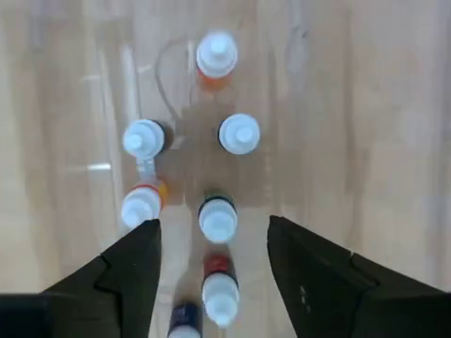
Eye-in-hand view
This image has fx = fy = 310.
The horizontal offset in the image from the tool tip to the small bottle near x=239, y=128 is 1.1 centimeters to the right.
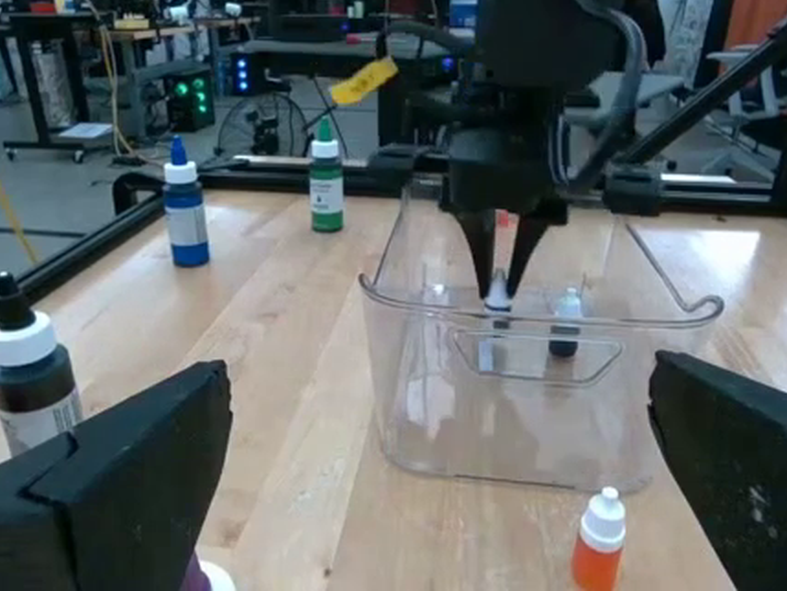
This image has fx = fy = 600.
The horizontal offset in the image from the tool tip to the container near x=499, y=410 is 4.4 centimeters to the right.
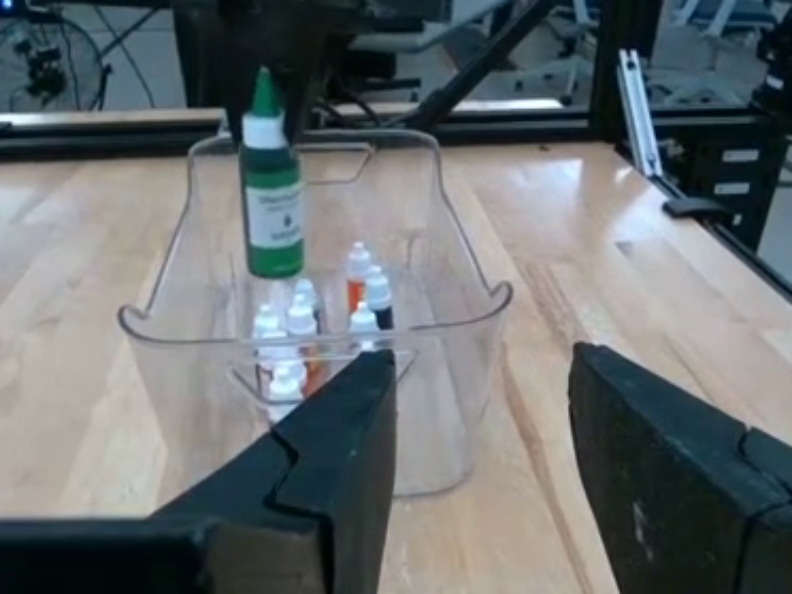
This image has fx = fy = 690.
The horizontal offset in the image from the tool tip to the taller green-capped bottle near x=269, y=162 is 8.8 centimeters to the left.
